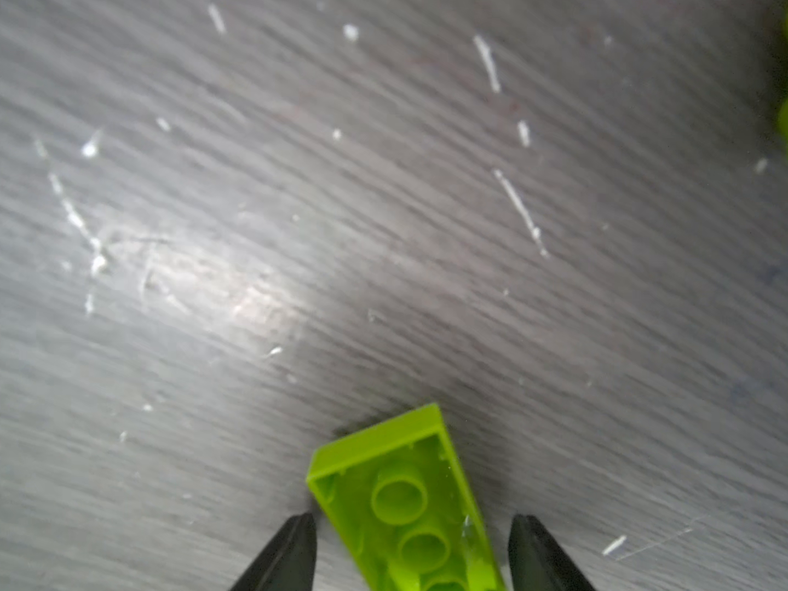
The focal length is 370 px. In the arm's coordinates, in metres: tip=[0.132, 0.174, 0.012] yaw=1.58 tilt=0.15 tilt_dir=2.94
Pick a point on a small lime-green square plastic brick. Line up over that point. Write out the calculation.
Small lime-green square plastic brick: at (386, 478)
Spot straight below the gripper: (422, 533)
Offset right in the picture ≈ -0.008 m
Offset up in the picture ≈ 0.022 m
Picture right, in the arm's axes = (cos(yaw), sin(yaw)) = (cos(1.58), sin(1.58)) = (-0.009, 1.000)
Picture up, in the arm's axes = (-sin(yaw), cos(yaw)) = (-1.000, -0.009)
Move = offset right · picture right + offset up · picture up = -0.008 · (-0.009, 1.000) + 0.022 · (-1.000, -0.009) = (-0.022, -0.008) m
Goal = tip + move = (0.132, 0.174) + (-0.022, -0.008) = (0.110, 0.166) m
Distance to move = √((-0.022)² + (-0.008)²) = 0.023 m
Lined up before the move (within 0.02 m)? 0.023 ≥ 0.02, so no
